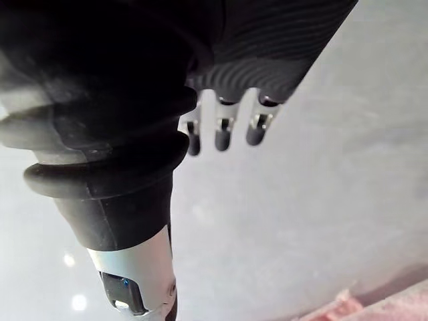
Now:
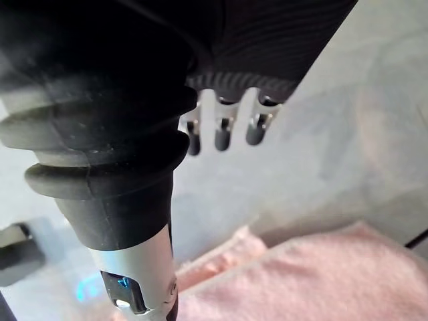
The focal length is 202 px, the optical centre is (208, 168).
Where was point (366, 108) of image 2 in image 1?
out of view
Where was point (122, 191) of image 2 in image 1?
on the gripper
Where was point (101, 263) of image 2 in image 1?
on the gripper
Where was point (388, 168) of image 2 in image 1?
out of view
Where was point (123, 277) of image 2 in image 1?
on the gripper
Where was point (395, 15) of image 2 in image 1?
out of view
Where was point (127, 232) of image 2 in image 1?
on the gripper
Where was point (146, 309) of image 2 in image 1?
on the gripper
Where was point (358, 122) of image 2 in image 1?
out of view
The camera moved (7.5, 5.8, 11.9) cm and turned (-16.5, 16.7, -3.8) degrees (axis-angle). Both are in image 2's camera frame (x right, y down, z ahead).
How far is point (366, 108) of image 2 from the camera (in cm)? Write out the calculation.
In image 1: out of view, so can't triangulate
Depth ≈ 28.7 cm
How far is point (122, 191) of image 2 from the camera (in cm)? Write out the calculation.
In image 1: it moves with the camera, so can't triangulate
Depth ≈ 5.8 cm
